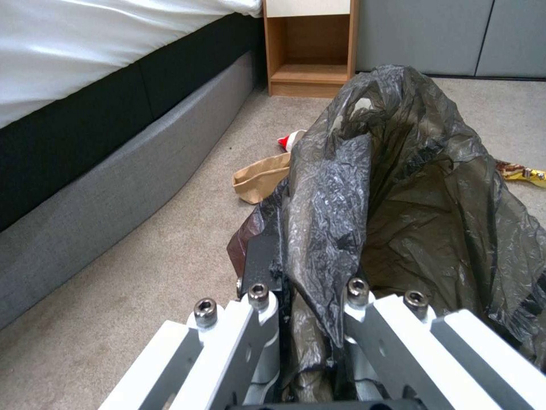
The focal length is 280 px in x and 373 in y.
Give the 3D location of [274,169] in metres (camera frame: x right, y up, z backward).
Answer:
(0.008, 0.082, -0.815)

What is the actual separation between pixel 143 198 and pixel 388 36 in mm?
1193

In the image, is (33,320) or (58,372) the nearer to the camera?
(58,372)

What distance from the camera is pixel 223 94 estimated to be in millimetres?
1015

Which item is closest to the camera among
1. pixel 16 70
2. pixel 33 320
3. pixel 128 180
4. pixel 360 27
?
pixel 16 70

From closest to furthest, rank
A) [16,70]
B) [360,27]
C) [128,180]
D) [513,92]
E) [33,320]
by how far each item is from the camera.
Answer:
[16,70] < [33,320] < [128,180] < [513,92] < [360,27]

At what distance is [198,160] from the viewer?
91.1 centimetres

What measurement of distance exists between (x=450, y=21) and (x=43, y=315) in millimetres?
1587

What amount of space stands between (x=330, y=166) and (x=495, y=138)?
3.516ft

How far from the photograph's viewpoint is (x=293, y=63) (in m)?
1.364

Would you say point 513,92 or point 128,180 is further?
point 513,92

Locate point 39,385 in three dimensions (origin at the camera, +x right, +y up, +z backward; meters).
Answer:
(-0.409, -0.236, -0.486)

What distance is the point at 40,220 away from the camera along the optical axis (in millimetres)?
569

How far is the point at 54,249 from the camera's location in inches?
23.85

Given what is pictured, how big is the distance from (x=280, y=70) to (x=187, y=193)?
0.729 meters

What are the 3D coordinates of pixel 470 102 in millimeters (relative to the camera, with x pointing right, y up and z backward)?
(786, 310, -1086)

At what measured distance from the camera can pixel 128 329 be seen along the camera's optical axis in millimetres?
547

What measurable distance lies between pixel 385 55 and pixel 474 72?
38.3 cm

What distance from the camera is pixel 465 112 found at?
3.419 ft

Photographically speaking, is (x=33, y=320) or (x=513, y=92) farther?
(x=513, y=92)

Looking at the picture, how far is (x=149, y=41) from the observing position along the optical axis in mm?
720

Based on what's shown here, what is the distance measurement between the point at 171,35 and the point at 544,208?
1.035m

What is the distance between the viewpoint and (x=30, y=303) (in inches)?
23.42
